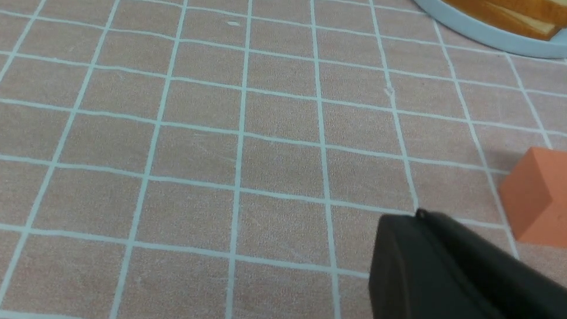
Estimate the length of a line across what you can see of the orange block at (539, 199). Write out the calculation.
Actual span ≈ 5.0 cm
Opposite edges: (539, 147), (539, 244)
Span in pixels = 244 − 147 = 97 px
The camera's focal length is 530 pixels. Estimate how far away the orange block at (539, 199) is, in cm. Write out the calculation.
Depth = focal length × actual span ÷ span in pixels = 530 × 5.0 ÷ 97 = 27.3 cm
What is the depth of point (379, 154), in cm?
32.0
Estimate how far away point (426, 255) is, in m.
0.097
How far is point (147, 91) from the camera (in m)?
0.332
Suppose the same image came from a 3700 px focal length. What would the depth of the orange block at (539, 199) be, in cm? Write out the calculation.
Depth = focal length × actual span ÷ span in pixels = 3700 × 5.0 ÷ 97 = 190.7 cm
